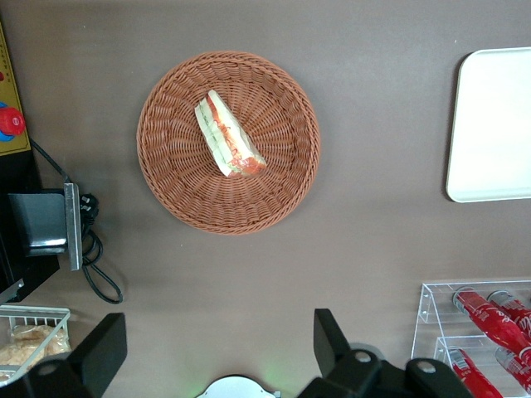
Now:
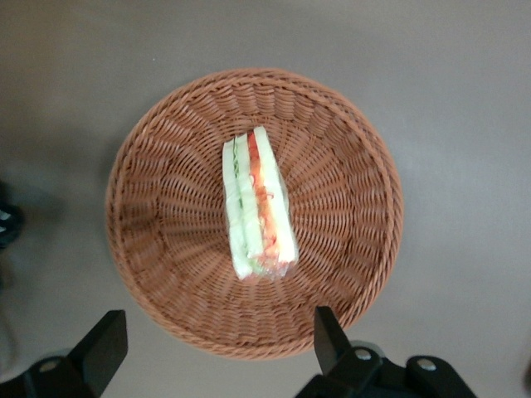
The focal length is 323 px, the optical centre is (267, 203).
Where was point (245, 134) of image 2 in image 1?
[204, 98]
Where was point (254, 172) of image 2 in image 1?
[215, 118]
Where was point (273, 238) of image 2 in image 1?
[235, 149]
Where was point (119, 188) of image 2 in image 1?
[145, 157]
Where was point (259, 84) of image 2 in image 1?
[199, 65]
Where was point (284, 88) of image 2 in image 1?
[214, 62]
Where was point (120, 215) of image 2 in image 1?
[152, 172]
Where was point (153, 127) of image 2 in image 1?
[149, 114]
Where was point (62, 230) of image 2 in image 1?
[122, 198]
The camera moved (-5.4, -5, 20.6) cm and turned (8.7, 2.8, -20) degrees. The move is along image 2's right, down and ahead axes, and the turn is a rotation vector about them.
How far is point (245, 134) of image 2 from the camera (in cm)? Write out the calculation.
Same point in image 1: (204, 98)
Lens distortion: small
Corrected for the turn = (204, 98) rotated by (-8.7, -2.8, 20) degrees = (221, 131)
Shift in x = 221 - 245 = -24 px
Pixels from centre = 221 - 267 = -46 px
Depth = (focal length * move right - pixels from centre * move ahead) / shift = (323 * (-5.4) - (-46) * 20.6) / (-24) = (-1744.2 - (-947.6)) / (-24) = -796.6 / (-24) = 33.2 cm
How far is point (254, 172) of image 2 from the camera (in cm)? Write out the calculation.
Same point in image 1: (215, 118)
Lens distortion: small
Corrected for the turn = (215, 118) rotated by (-8.7, -2.8, 20) degrees = (224, 153)
Shift in x = 224 - 254 = -30 px
Pixels from centre = 224 - 267 = -43 px
Depth = (focal length * move right - pixels from centre * move ahead) / shift = (323 * (-5.4) - (-43) * 20.6) / (-30) = (-1744.2 - (-885.8)) / (-30) = -858.4 / (-30) = 28.6 cm
